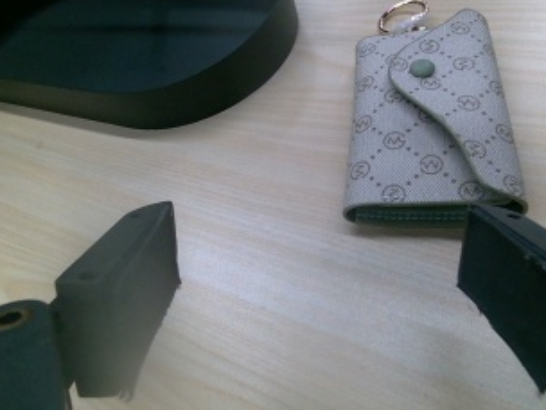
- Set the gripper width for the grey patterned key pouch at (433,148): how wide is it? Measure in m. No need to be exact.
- about 0.06 metres
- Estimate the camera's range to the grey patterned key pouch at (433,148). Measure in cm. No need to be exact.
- about 15 centimetres
